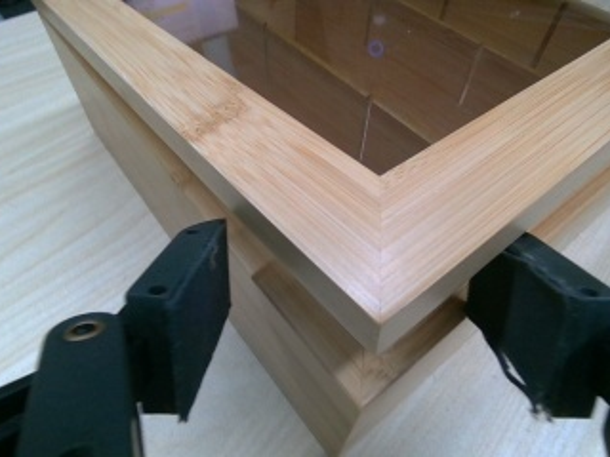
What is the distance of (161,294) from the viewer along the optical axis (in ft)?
0.227

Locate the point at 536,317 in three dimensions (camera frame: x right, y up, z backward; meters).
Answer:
(0.041, -0.016, -0.072)

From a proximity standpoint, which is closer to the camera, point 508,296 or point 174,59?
point 508,296

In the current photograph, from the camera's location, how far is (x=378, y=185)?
0.257 ft

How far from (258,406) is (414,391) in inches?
2.46

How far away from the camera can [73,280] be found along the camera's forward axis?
19.4cm

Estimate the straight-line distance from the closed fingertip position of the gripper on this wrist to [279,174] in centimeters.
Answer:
4.0

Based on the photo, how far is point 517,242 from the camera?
81 mm

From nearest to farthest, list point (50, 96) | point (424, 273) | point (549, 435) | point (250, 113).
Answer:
point (424, 273) < point (250, 113) < point (549, 435) < point (50, 96)

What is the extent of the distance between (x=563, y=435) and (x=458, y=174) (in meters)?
0.139

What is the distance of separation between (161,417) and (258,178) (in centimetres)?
12.2

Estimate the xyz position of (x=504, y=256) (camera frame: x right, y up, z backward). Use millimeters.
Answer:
(39, -5, -80)

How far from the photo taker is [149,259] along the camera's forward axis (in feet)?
0.660

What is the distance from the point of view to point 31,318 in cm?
18.3

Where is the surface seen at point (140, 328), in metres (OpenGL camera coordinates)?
(-0.027, -0.016, -0.068)

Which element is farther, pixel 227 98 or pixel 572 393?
pixel 227 98

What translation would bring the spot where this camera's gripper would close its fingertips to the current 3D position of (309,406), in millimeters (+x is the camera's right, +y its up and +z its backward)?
(-11, -47, -11)

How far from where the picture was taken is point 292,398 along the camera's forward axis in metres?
0.151

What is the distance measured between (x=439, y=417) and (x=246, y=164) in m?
0.133

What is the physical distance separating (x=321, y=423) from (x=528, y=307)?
2.99 inches

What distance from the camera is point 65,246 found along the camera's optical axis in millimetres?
205

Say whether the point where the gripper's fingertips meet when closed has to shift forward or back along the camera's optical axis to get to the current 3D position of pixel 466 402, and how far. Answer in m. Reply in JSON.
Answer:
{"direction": "forward", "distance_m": 0.051}

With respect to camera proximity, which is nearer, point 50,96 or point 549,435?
point 549,435

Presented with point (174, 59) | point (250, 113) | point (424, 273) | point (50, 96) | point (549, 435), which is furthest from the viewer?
point (50, 96)

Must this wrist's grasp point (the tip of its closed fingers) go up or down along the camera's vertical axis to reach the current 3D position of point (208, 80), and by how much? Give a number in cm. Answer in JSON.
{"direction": "up", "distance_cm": 4.4}

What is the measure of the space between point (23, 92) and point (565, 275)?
1.086 ft

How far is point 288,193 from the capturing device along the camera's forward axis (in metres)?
0.077
